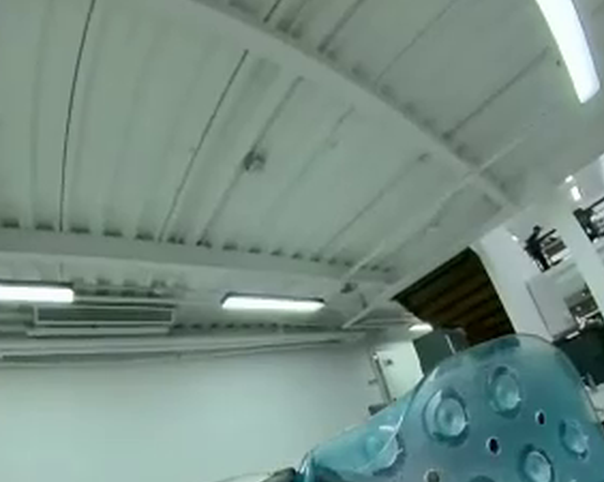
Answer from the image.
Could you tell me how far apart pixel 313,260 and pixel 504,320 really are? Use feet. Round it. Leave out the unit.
10
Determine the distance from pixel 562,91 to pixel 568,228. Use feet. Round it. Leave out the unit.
4
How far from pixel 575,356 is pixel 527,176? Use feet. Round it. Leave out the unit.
6
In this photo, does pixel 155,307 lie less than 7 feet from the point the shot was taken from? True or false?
False.
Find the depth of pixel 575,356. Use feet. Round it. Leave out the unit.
8
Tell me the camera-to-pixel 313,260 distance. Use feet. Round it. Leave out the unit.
11
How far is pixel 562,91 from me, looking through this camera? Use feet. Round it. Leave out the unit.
7
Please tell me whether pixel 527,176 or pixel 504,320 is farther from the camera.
pixel 504,320
